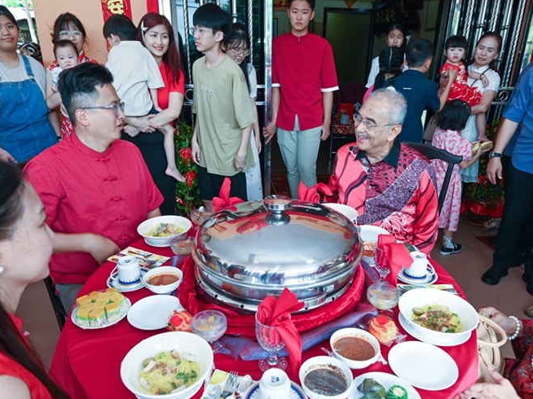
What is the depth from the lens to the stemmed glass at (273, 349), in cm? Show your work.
Edges: (258, 319), (263, 372)
True size parallel to the image plane ≈ 16.2 cm
Apparent size = √((263 - 258)² + (372 - 319)²) = 53 px
Focal length ≈ 410 px
Depth = focal length × true size / apparent size = 410 × 16.2 / 53 = 125.3 cm
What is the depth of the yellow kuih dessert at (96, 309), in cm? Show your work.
Edges: (69, 315), (131, 303)
True size parallel to the image plane ≈ 22.5 cm
Apparent size = √((131 - 69)² + (315 - 303)²) = 63 px
Depth = focal length × true size / apparent size = 410 × 22.5 / 63 = 146.4 cm
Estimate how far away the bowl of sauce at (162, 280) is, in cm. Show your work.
Edges: (142, 280), (182, 280)
True size parallel to the image plane ≈ 16.4 cm
Apparent size = 182 - 142 = 40 px
Depth = focal length × true size / apparent size = 410 × 16.4 / 40 = 168.1 cm
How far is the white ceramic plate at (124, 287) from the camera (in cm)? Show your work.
Edges: (107, 279), (144, 286)
True size parallel to the image plane ≈ 15.5 cm
Apparent size = √((144 - 107)² + (286 - 279)²) = 38 px
Depth = focal length × true size / apparent size = 410 × 15.5 / 38 = 167.2 cm
